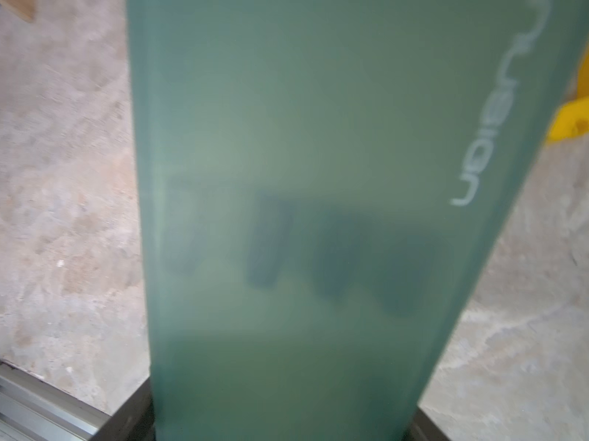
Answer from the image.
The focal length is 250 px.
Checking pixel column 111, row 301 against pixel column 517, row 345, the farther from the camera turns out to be pixel column 111, row 301.
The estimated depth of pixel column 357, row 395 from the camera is 6.2 cm.
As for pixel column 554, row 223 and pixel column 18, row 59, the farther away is pixel column 18, row 59.
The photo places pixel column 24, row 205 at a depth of 26.9 cm.
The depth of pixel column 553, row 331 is 18.0 cm.
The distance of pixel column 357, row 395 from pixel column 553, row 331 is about 19.5 cm.
